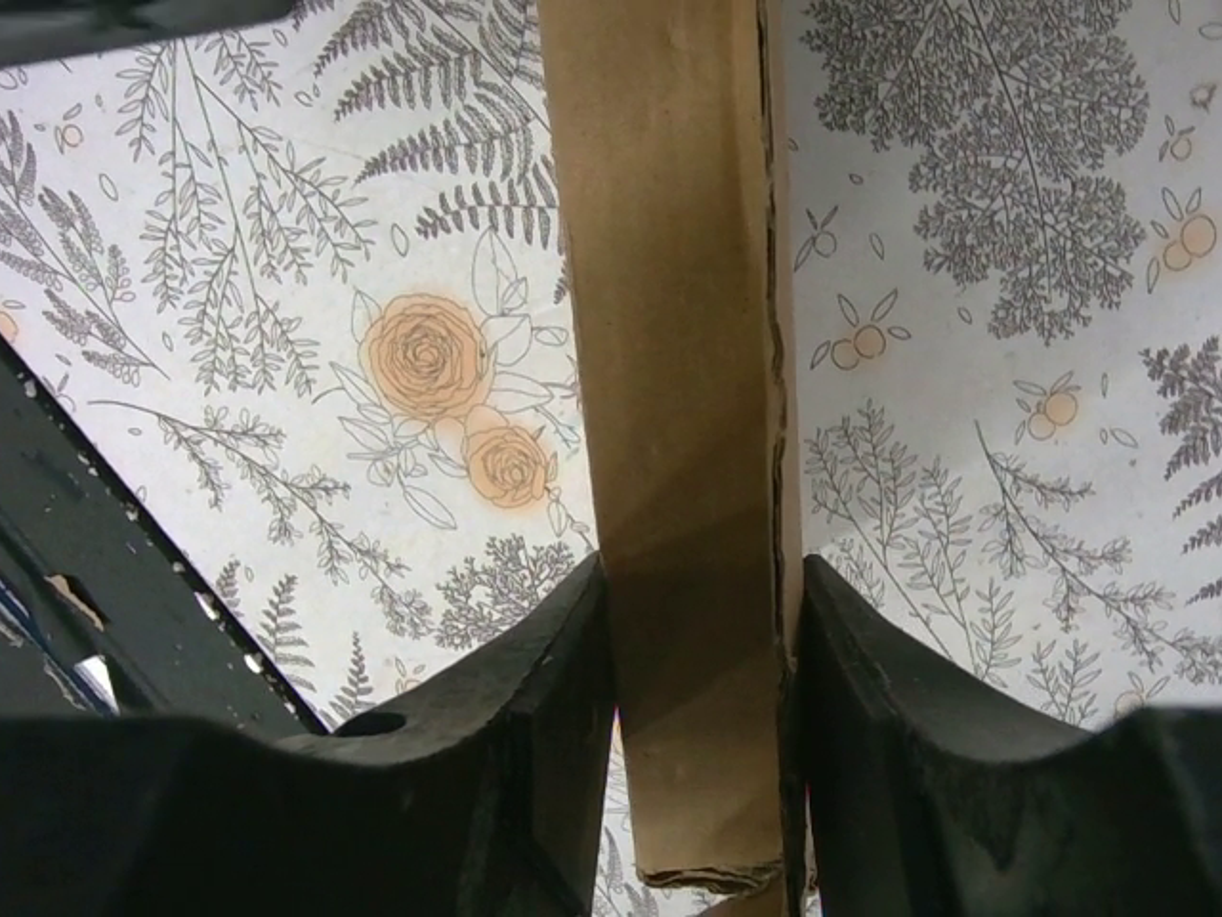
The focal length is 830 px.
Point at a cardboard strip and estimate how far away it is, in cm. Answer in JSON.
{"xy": [661, 90], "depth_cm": 10.6}
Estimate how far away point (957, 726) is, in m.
0.071
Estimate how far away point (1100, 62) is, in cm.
22.1
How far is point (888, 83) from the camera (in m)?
0.225
